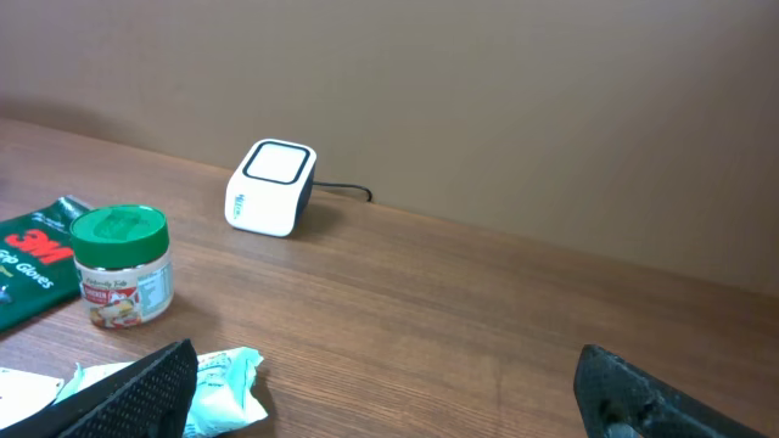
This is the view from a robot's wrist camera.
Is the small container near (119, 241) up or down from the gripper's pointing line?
You'd move down.
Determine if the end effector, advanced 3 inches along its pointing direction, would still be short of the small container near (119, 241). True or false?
True.
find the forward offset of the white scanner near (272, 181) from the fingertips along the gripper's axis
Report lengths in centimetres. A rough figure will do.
Still 39 centimetres.
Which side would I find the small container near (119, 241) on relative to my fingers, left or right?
Left!
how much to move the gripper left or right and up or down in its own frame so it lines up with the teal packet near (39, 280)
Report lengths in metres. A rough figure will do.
To line the gripper up with the teal packet near (39, 280) in its own frame, it should move 0.30 metres to the left and 0.12 metres down.
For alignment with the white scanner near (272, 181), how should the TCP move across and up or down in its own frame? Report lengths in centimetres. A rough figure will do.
Go 14 centimetres to the left and 9 centimetres down.
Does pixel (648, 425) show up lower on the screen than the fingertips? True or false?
True.
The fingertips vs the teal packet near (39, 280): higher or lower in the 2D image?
The fingertips are lower in the 2D image.
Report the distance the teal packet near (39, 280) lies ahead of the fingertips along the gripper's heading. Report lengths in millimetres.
Roughly 207 millimetres.
